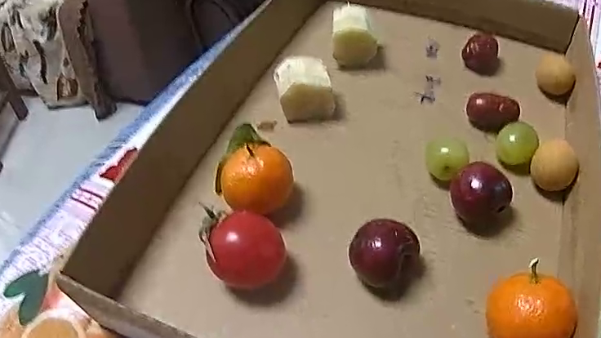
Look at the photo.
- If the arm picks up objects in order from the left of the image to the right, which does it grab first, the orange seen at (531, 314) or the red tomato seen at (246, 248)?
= the red tomato
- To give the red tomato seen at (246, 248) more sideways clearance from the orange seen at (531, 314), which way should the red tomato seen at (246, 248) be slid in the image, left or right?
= left
